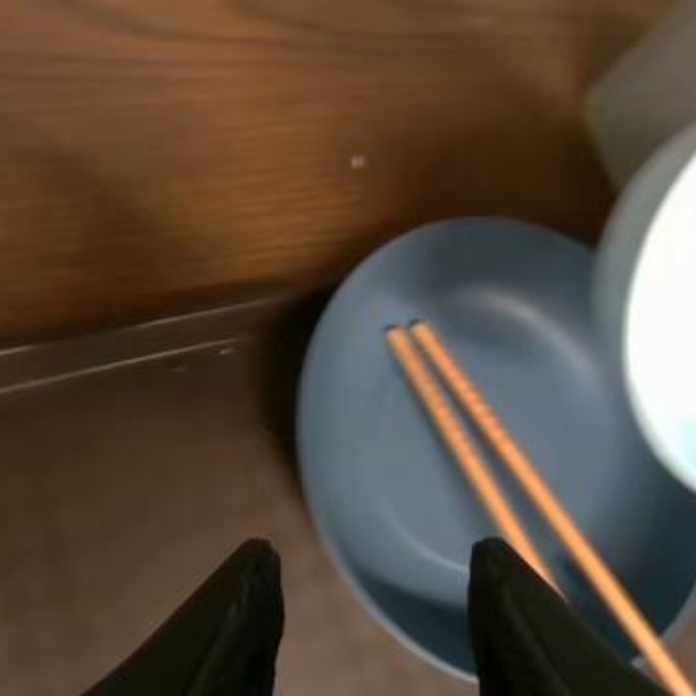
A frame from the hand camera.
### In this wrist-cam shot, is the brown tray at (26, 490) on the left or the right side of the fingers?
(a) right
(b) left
(b) left

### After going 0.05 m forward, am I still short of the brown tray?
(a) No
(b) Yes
(b) Yes

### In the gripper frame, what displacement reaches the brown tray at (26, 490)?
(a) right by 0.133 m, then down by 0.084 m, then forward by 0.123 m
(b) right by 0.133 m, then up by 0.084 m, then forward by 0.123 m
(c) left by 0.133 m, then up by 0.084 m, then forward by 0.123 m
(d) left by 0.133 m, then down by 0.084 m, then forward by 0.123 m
(d) left by 0.133 m, then down by 0.084 m, then forward by 0.123 m

